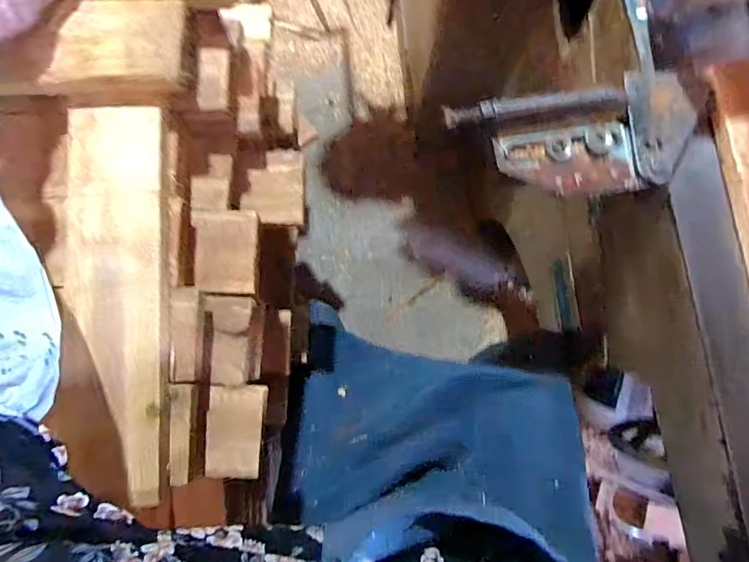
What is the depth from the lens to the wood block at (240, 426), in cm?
42.1
